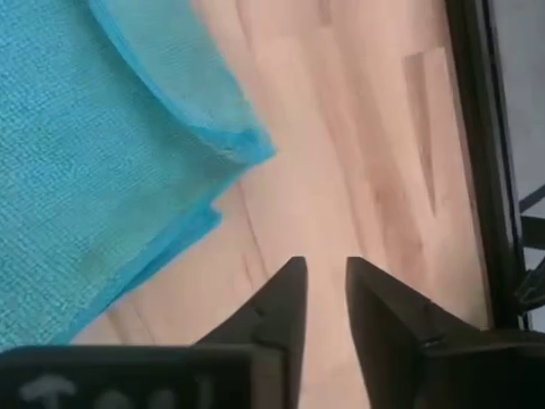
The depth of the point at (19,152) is 0.134 metres.
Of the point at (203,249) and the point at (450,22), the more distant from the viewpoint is the point at (450,22).
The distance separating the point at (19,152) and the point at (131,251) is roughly 0.053 metres.
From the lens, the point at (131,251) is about 0.154 metres away.
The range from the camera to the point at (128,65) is 0.147 metres.
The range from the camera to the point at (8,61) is 0.130 metres.
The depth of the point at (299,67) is 0.184 metres.
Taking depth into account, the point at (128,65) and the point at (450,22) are 0.202 metres apart.
